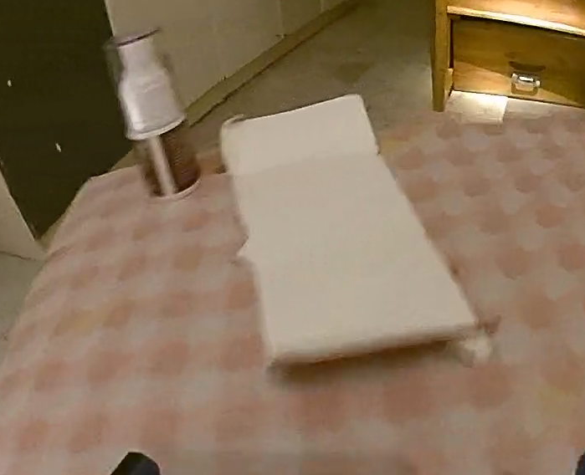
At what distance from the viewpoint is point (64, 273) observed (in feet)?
0.842

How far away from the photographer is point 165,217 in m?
0.275

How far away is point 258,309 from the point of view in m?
0.210

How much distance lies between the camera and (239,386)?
0.180 m

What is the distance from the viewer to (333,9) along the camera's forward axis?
80.05 inches

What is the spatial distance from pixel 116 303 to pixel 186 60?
1206 millimetres

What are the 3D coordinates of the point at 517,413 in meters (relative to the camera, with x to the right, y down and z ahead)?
(0.074, 0.057, 0.152)

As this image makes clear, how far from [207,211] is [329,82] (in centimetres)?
133.1

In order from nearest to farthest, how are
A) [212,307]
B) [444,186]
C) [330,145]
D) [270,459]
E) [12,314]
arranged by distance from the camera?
[270,459]
[212,307]
[444,186]
[330,145]
[12,314]

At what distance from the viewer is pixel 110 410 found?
180mm

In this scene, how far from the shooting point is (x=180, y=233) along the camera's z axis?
26.1 centimetres

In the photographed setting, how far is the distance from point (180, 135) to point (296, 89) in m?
1.296

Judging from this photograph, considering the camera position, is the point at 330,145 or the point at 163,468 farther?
the point at 330,145

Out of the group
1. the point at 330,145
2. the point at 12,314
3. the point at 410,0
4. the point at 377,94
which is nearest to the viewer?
the point at 330,145

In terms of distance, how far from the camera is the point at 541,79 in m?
1.217

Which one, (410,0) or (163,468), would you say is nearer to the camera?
(163,468)

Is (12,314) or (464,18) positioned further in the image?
(464,18)

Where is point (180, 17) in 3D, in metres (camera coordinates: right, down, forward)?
(-0.301, -0.575, 1.233)

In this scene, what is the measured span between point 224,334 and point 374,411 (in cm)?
6.9

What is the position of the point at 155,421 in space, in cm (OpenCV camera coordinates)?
(-5.1, 6.4, 17.3)

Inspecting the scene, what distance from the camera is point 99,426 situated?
0.175m

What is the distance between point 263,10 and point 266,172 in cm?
148.3
